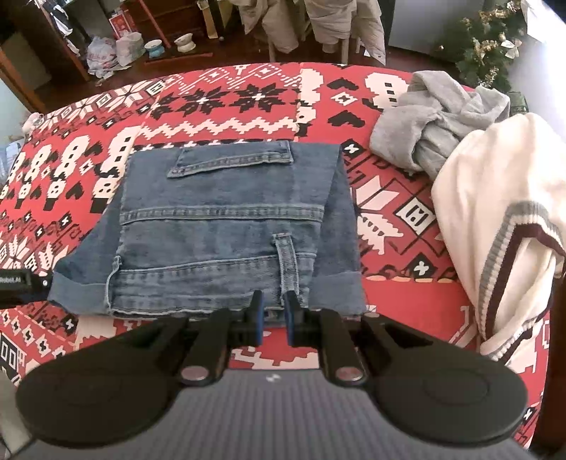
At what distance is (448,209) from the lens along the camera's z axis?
20.2 cm

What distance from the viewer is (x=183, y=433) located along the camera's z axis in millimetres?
34

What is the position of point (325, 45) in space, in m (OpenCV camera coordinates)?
(0.214, -0.779, 0.878)

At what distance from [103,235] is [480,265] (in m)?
0.36

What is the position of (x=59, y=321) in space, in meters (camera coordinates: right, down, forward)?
(-0.262, 0.108, 0.230)

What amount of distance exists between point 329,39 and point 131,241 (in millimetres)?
1026

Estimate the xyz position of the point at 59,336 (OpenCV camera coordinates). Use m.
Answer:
(-0.262, 0.126, 0.222)

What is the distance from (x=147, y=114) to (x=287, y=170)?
26.3 centimetres

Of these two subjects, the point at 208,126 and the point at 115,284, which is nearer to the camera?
the point at 115,284

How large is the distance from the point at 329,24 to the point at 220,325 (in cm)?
102.6

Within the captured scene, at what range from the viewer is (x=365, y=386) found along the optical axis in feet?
0.16

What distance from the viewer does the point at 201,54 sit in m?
1.26

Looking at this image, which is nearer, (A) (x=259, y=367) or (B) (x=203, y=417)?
(B) (x=203, y=417)

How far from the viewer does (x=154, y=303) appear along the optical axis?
0.645 feet

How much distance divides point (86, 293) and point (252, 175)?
0.20 m

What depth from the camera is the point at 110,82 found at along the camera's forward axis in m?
1.36

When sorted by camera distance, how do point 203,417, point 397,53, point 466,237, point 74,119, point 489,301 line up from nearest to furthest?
1. point 203,417
2. point 489,301
3. point 466,237
4. point 74,119
5. point 397,53

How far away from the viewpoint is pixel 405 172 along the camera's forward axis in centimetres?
25.1

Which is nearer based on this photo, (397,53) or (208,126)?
(208,126)

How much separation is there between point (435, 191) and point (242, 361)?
0.767 feet

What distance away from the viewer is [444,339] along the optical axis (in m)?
0.18

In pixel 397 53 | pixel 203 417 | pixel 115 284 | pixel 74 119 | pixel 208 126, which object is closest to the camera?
pixel 203 417

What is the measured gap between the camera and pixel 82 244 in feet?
0.78
